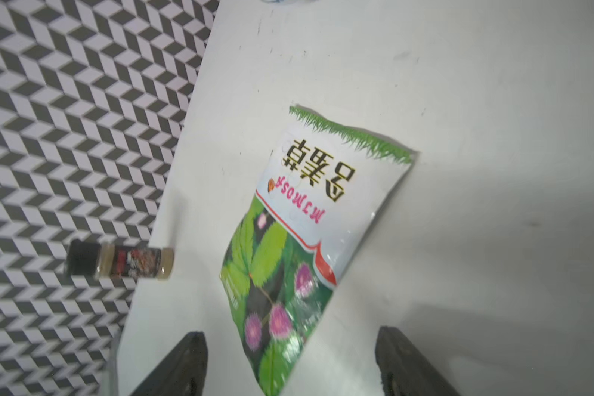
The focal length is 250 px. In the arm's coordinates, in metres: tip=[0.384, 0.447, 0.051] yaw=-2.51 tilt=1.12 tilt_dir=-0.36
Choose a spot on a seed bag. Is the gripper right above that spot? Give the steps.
Seed bag: at (333, 172)
Going straight down, the gripper lands at: (332, 331)
Error right in the picture ≈ 0.008 m
Error up in the picture ≈ 0.072 m
Picture right, in the arm's axes = (cos(yaw), sin(yaw)) = (cos(-2.51), sin(-2.51)) = (-0.807, -0.590)
Picture up, in the arm's axes = (-sin(yaw), cos(yaw)) = (0.590, -0.807)
Move = error right · picture right + error up · picture up = 0.008 · (-0.807, -0.590) + 0.072 · (0.590, -0.807) = (0.036, -0.063) m
Target = tip + move = (0.384, 0.447) + (0.036, -0.063) = (0.420, 0.384) m
Length of the move = √(0.036² + (-0.063)²) = 0.073 m
Lined up (within 0.02 m)? 0.073 ≥ 0.02, so no
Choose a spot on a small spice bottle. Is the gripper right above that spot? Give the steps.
Small spice bottle: at (98, 260)
Going straight down, the gripper lands at: (332, 331)
Error right in the picture ≈ -0.296 m
Error up in the picture ≈ 0.053 m
Picture right, in the arm's axes = (cos(yaw), sin(yaw)) = (cos(-2.51), sin(-2.51)) = (-0.807, -0.590)
Picture up, in the arm's axes = (-sin(yaw), cos(yaw)) = (0.590, -0.807)
Move = error right · picture right + error up · picture up = -0.296 · (-0.807, -0.590) + 0.053 · (0.590, -0.807) = (0.270, 0.132) m
Target = tip + move = (0.384, 0.447) + (0.270, 0.132) = (0.654, 0.579) m
Length of the move = √(0.270² + 0.132²) = 0.301 m
Lined up (within 0.02 m)? 0.301 ≥ 0.02, so no
